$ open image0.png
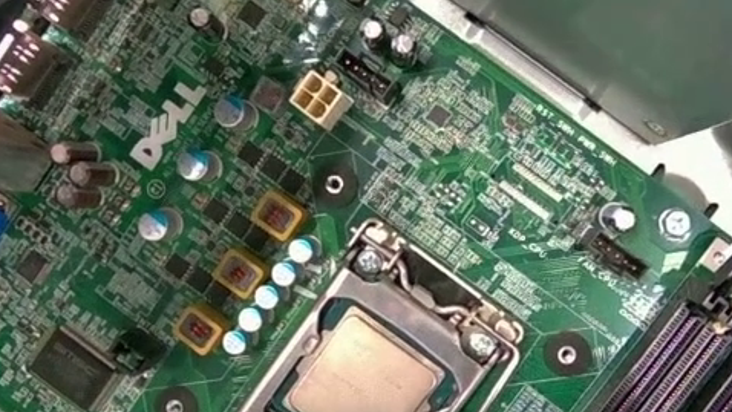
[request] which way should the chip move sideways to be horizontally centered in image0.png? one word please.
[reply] right
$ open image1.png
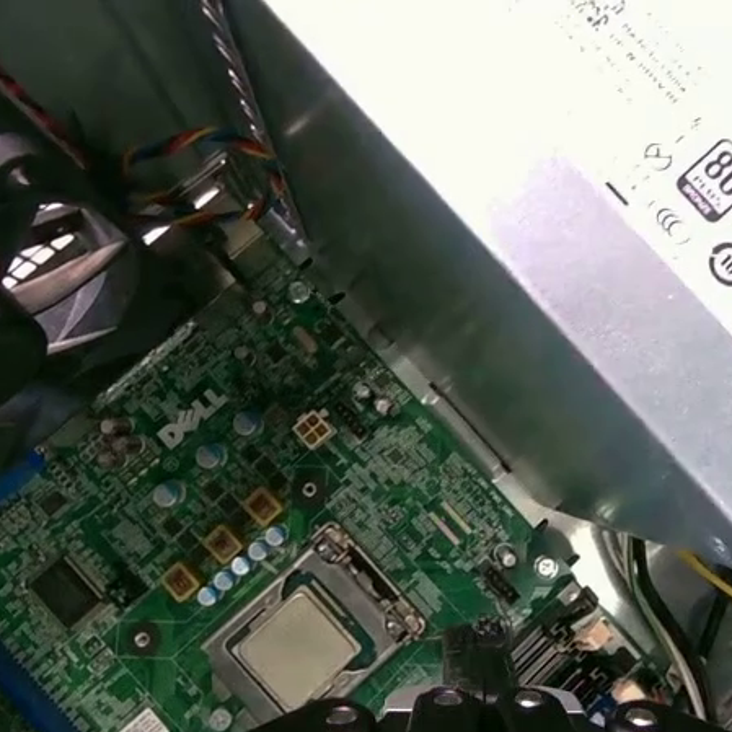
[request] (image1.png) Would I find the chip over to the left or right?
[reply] left
